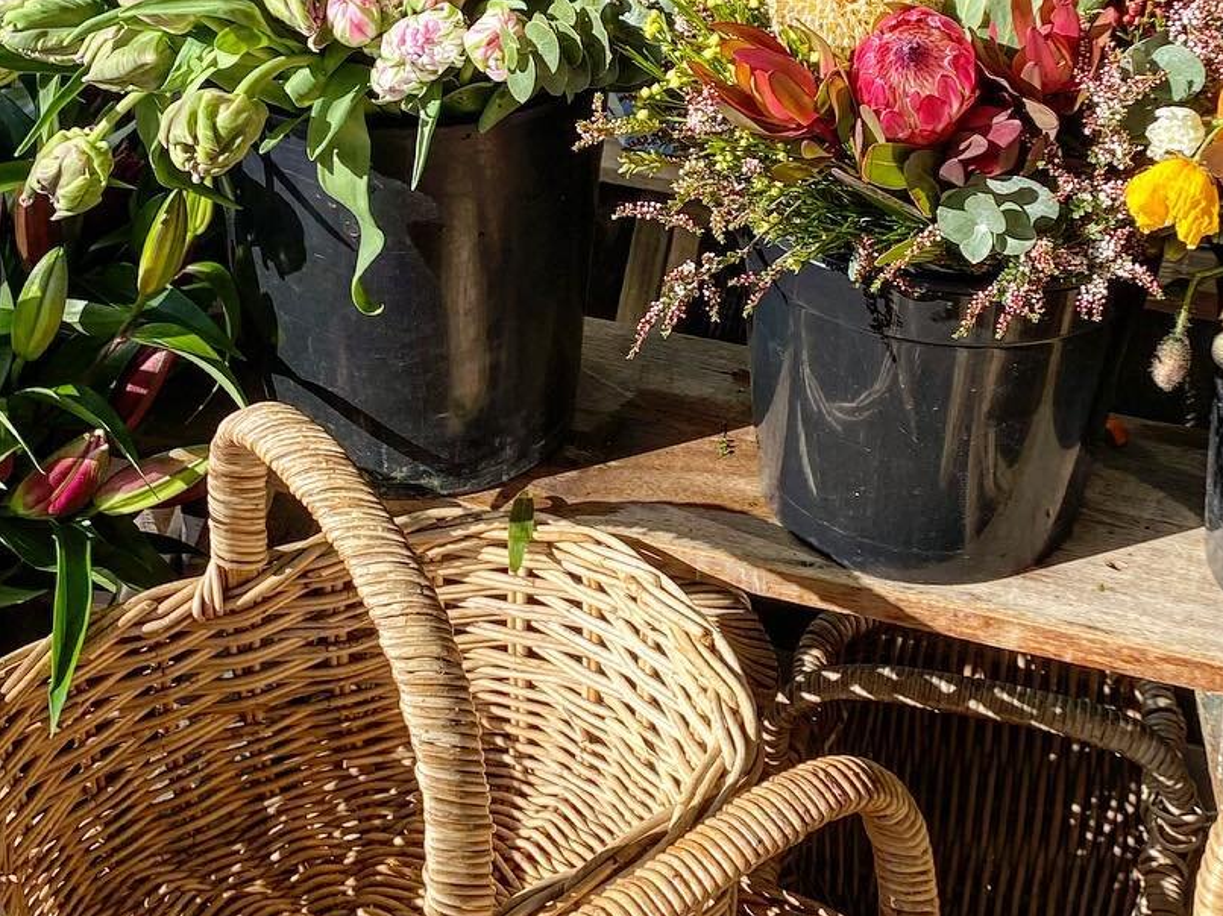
* **the black plastic bucket at [433, 293] width (meters):** 0.2
